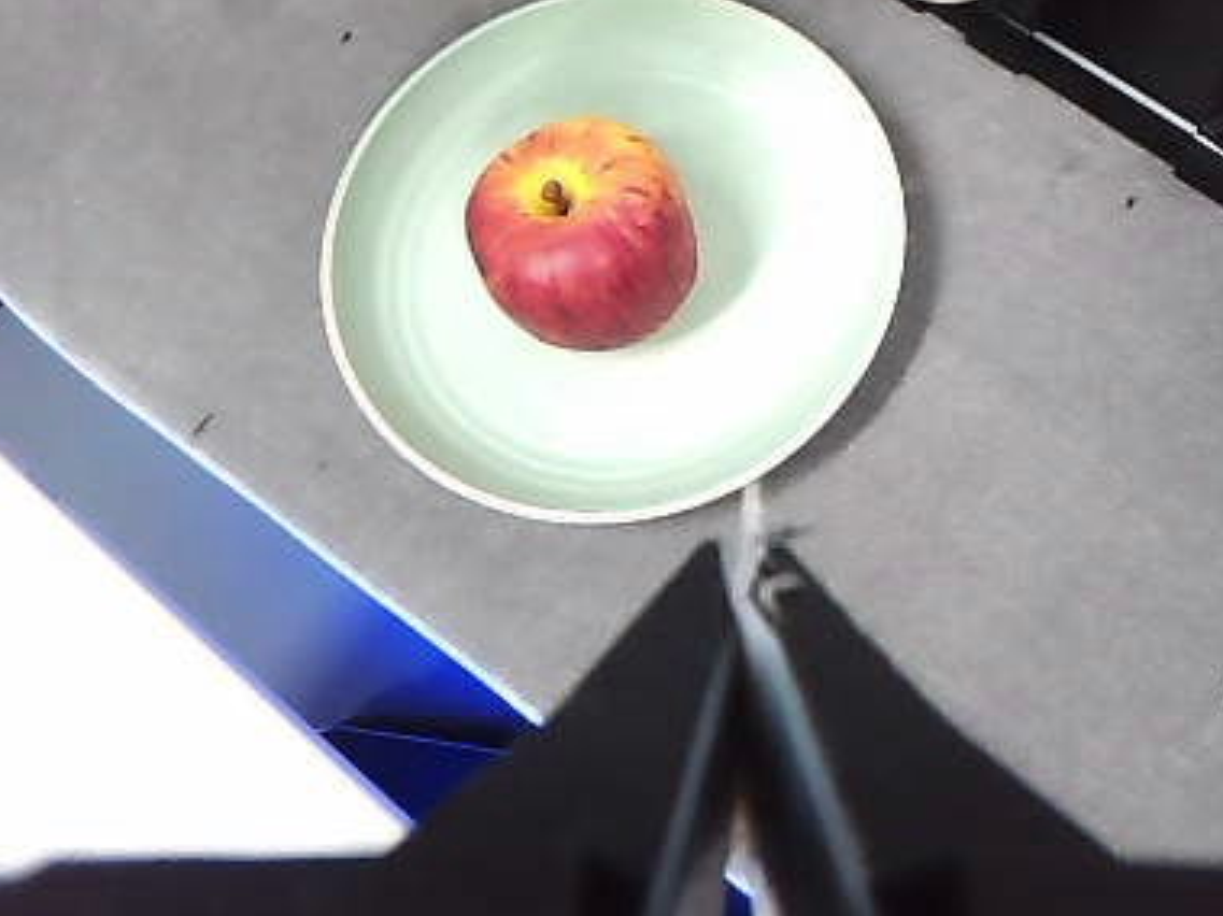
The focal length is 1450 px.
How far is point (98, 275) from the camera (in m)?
0.53
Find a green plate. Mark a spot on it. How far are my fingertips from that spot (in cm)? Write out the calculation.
Where the fingertips would meet: pixel (744, 579), depth ≈ 13.4 cm
Green plate: pixel (650, 430), depth ≈ 48.4 cm
Forward = object depth - fingertip depth = 48.4 - 13.4 = 35.0 cm
Right of the fingertips ≈ -3.2 cm
Down from the fingertips ≈ 1.8 cm
Total distance = sqrt(forward^2 + right^2 + down^2) = sqrt(35.0^2 + (-3.2)^2 + 1.8^2) = 35.2 cm
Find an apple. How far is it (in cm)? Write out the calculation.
Pixel: (579, 214)
Opposite edges: (533, 134), (636, 339)
Size in pixels = sqrt((636 - 533)^2 + (339 - 134)^2) = 229 px
Actual size ≈ 7.3 cm
Depth = focal length * actual size / size in pixels = 1450 * 7.3 / 229 = 46.2 cm
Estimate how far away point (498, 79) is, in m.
0.53
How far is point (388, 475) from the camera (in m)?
0.49
